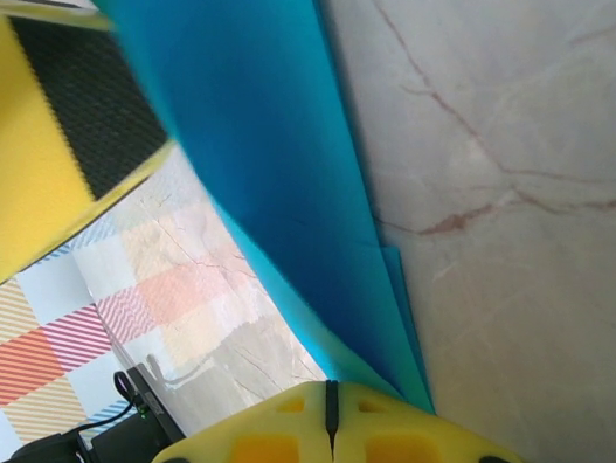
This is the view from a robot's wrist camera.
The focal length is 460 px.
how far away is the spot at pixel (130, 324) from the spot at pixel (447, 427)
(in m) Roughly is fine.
0.38 m

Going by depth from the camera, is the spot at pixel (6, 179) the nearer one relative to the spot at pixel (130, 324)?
yes

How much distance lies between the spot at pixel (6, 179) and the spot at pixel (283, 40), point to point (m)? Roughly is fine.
0.06 m

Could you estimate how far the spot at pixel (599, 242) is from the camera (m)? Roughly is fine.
0.04 m

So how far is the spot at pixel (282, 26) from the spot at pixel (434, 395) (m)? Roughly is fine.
0.06 m

